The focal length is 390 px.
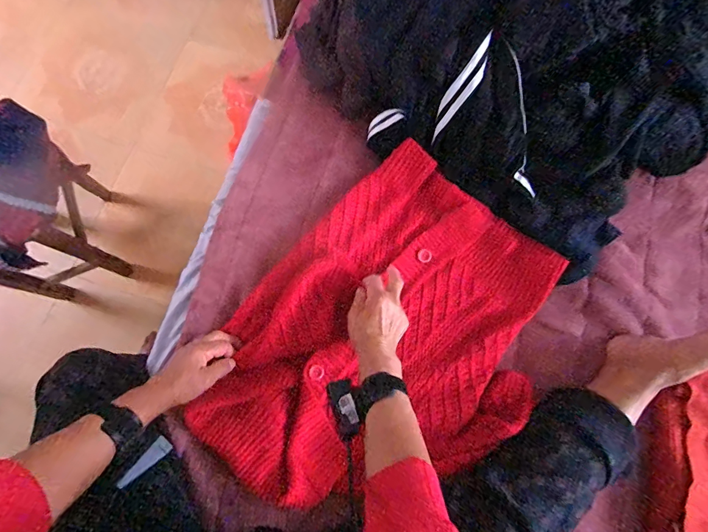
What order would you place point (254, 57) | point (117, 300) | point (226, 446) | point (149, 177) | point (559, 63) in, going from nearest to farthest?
1. point (226, 446)
2. point (559, 63)
3. point (117, 300)
4. point (149, 177)
5. point (254, 57)

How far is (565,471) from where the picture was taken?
0.520 metres

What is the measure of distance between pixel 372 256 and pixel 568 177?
0.349 meters

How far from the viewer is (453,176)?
0.663m

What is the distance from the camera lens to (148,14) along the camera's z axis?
5.532 feet

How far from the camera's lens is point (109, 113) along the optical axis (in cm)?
149.1

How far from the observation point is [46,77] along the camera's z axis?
1.478 meters

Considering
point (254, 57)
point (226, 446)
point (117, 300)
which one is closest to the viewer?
point (226, 446)

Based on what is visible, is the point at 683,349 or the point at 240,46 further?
the point at 240,46

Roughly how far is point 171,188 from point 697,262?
59.43 inches

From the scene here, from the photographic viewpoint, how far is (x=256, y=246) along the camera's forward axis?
2.106ft

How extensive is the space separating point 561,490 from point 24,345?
4.795 feet

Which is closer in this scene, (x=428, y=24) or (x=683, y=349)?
(x=683, y=349)

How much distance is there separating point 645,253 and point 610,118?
0.251m

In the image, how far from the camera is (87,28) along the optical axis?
1.579 m

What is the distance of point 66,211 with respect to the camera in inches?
40.66

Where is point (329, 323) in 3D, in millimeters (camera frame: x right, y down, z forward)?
(-38, 91, 606)

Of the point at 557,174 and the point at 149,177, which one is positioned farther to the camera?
the point at 149,177

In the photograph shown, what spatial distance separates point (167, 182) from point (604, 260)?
139.1cm

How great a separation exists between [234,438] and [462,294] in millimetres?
420

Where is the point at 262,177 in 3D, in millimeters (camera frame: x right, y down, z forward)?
(-162, -157, 685)

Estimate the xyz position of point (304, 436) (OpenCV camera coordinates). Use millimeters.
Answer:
(-73, 252, 569)

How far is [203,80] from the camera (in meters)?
1.610
